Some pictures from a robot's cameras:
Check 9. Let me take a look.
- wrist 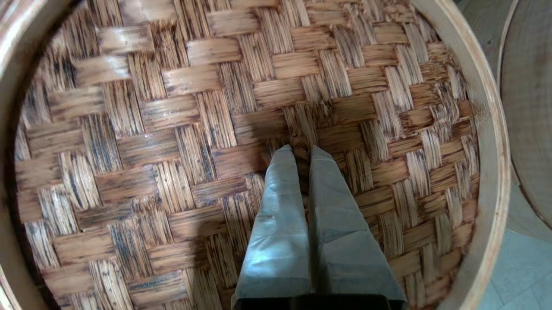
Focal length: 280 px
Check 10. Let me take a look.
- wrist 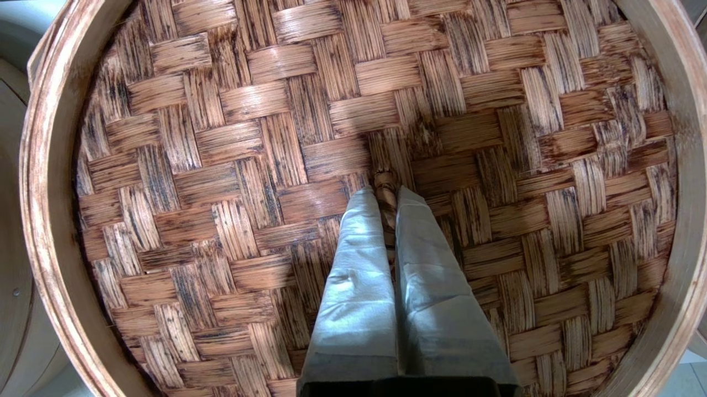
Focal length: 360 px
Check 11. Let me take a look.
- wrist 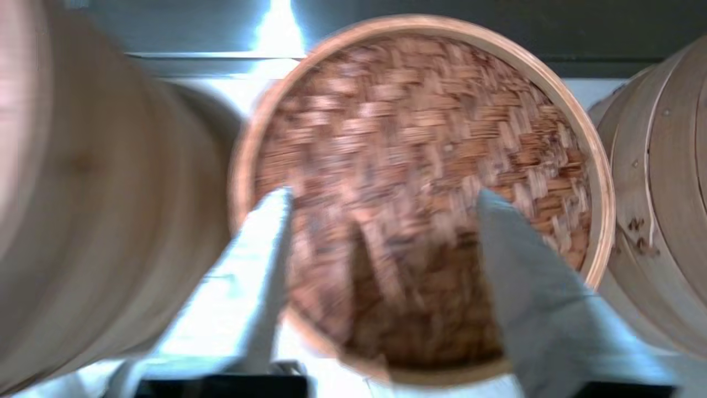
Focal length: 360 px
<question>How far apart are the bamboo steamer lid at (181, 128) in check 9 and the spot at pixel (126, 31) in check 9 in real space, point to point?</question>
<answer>2.2 inches</answer>
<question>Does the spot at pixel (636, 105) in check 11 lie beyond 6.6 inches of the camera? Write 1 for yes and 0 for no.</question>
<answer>1</answer>
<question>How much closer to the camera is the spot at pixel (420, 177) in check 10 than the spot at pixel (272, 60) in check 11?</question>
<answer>9.1 inches</answer>
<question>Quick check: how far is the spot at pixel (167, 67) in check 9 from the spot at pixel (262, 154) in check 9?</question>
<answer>2.7 inches</answer>
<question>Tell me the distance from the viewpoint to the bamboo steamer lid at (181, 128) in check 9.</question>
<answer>5.8 inches</answer>
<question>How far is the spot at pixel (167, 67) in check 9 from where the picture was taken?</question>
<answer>5.7 inches</answer>
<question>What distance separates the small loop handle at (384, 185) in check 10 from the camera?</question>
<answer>5.7 inches</answer>
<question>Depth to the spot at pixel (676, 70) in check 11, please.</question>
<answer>8.4 inches</answer>
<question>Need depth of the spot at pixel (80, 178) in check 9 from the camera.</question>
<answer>5.4 inches</answer>
